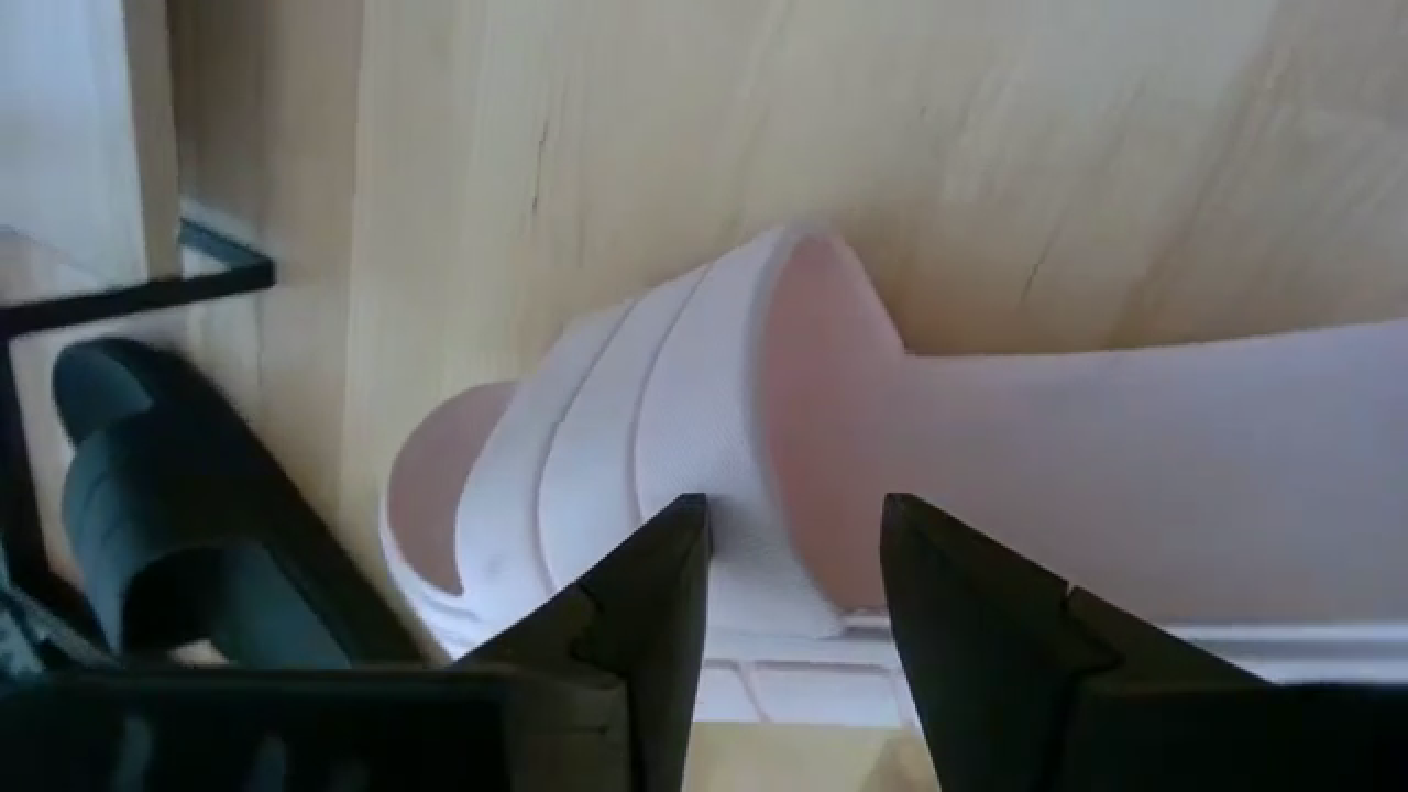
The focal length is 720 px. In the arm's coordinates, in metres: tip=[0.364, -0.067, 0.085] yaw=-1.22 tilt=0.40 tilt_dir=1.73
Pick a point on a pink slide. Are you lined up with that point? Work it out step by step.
Pink slide: at (1184, 471)
Spot straight below the gripper: (776, 528)
Offset right in the image ≈ 0.065 m
Offset up in the image ≈ -0.003 m
Image right, in the arm's axes = (cos(yaw), sin(yaw)) = (cos(-1.22), sin(-1.22)) = (0.344, -0.939)
Image up, in the arm's axes = (-sin(yaw), cos(yaw)) = (0.939, 0.344)
Move = offset right × image right + offset up × image up = 0.065 × (0.344, -0.939) + (-0.003) × (0.939, 0.344) = (0.020, -0.062) m
Target = tip + move = (0.364, -0.067) + (0.020, -0.062) = (0.384, -0.129) m
Length of the move = √(0.020² + (-0.062)²) = 0.065 m
Lined up (within 0.02 m)? 0.065 ≥ 0.02, so no
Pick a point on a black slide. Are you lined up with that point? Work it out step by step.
Black slide: at (212, 559)
Spot straight below the gripper: (776, 528)
Offset right in the image ≈ -0.262 m
Offset up in the image ≈ -0.091 m
Image right, in the arm's axes = (cos(yaw), sin(yaw)) = (cos(-1.22), sin(-1.22)) = (0.344, -0.939)
Image up, in the arm's axes = (-sin(yaw), cos(yaw)) = (0.939, 0.344)
Move = offset right × image right + offset up × image up = -0.262 × (0.344, -0.939) + (-0.091) × (0.939, 0.344) = (-0.176, 0.215) m
Target = tip + move = (0.364, -0.067) + (-0.176, 0.215) = (0.188, 0.148) m
Length of the move = √((-0.176)² + 0.215²) = 0.278 m
Lined up (within 0.02 m)? 0.278 ≥ 0.02, so no
